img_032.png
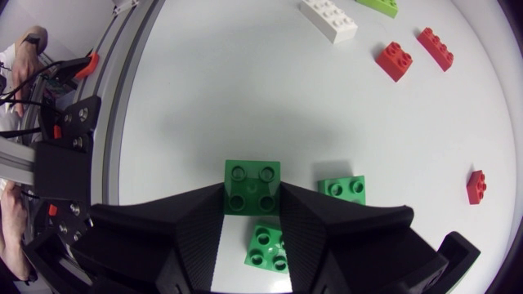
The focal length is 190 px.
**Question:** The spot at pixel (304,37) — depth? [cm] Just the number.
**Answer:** 16.8

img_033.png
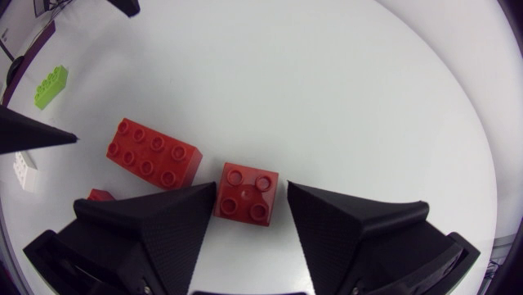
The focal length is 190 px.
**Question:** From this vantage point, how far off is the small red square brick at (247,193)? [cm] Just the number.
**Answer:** 10.2

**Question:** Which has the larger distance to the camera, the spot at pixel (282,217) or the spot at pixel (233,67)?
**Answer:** spot at pixel (233,67)

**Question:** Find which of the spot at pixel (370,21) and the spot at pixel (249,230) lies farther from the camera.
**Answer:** spot at pixel (370,21)

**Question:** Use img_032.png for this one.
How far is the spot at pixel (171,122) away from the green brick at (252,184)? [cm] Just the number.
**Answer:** 10.1

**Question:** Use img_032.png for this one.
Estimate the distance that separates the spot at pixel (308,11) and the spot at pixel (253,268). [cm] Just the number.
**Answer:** 25.5

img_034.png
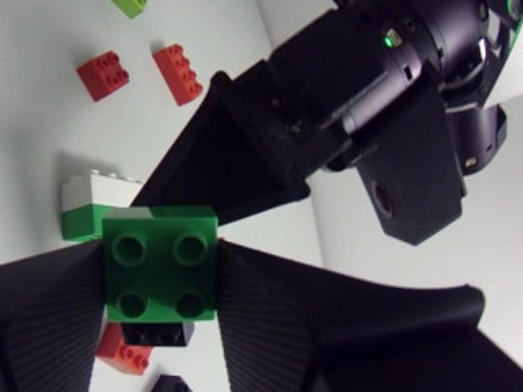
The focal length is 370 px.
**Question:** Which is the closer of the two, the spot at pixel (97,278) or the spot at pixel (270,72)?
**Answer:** spot at pixel (97,278)

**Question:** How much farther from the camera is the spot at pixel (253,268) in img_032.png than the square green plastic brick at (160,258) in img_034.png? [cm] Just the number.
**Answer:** 2.2

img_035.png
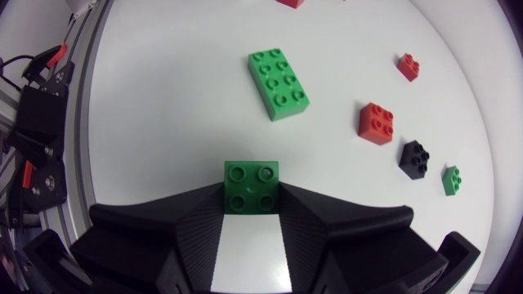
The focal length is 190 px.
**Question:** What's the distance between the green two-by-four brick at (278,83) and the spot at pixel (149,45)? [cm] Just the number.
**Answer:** 16.4

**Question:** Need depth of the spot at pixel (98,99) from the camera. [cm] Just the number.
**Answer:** 15.3

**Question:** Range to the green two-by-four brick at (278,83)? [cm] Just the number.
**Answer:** 14.3

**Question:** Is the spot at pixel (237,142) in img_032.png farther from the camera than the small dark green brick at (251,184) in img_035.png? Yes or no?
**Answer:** yes

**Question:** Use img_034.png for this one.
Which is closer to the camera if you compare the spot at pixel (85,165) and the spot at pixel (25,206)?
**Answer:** spot at pixel (25,206)

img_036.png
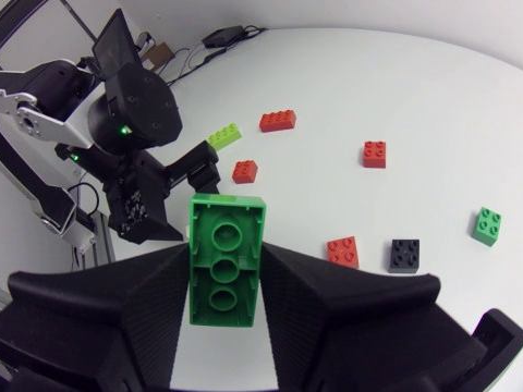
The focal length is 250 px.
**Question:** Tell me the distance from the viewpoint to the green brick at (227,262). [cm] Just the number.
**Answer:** 10.8

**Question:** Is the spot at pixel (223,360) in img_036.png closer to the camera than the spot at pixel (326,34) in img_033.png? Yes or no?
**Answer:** no

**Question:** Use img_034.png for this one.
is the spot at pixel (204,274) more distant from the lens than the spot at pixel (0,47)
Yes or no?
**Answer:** no

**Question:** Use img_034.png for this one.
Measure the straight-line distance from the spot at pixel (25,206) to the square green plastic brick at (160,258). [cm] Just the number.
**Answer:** 14.5

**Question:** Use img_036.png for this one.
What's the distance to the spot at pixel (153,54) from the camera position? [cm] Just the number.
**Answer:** 180.6

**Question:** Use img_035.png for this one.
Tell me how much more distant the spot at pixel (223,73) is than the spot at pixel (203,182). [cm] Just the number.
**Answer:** 3.0

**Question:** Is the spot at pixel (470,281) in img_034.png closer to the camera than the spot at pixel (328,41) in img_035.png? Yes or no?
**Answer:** no

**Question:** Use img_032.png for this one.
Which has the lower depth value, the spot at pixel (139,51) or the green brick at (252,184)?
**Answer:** green brick at (252,184)

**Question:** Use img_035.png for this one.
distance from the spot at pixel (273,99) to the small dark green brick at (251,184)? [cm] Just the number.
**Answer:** 6.9

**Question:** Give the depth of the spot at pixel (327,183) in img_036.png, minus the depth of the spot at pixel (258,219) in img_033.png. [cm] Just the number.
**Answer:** 23.9

